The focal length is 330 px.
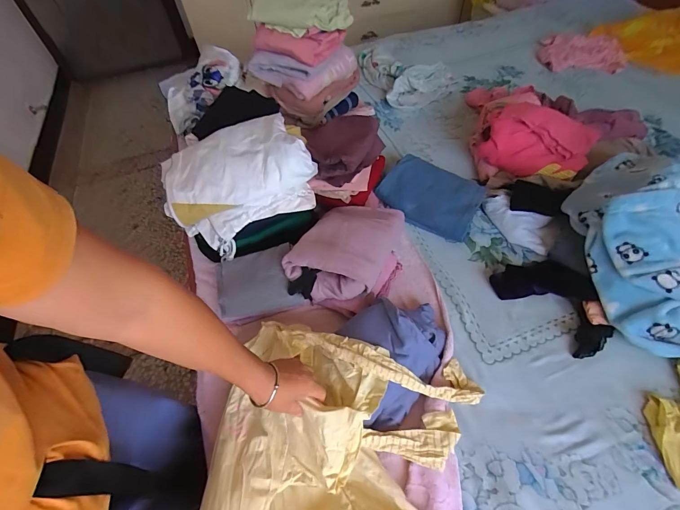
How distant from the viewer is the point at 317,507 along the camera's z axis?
1.693 ft

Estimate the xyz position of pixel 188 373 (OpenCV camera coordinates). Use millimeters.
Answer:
(-558, 437, 1225)

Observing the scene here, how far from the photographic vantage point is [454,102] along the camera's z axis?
1.274 metres

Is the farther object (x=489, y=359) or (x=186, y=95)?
(x=186, y=95)

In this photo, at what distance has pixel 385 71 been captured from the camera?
1413 mm

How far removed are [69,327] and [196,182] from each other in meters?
0.534

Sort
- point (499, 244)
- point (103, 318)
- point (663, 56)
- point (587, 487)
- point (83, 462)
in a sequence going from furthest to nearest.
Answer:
point (663, 56), point (499, 244), point (587, 487), point (83, 462), point (103, 318)

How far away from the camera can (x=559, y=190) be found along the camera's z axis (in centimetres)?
85.9

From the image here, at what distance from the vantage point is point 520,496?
1.821 ft

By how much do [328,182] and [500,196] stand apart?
0.471m

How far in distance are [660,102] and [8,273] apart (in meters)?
1.899

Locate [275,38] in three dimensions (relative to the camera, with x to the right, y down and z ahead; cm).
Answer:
(-19.6, -65.2, 100.1)

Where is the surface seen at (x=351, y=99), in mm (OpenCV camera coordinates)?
(43, -563, 1202)

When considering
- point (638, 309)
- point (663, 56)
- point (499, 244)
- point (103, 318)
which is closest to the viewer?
point (103, 318)

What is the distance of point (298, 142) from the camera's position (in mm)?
744

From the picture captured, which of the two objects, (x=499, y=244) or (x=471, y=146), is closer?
(x=499, y=244)

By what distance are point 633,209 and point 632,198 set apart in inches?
0.94

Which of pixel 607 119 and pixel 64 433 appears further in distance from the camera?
pixel 607 119

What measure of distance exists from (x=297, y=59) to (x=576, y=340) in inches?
41.08

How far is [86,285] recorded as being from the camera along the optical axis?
268mm

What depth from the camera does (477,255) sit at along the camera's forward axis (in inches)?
33.38

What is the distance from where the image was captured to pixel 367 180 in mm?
827

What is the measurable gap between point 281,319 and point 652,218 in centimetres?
78.4
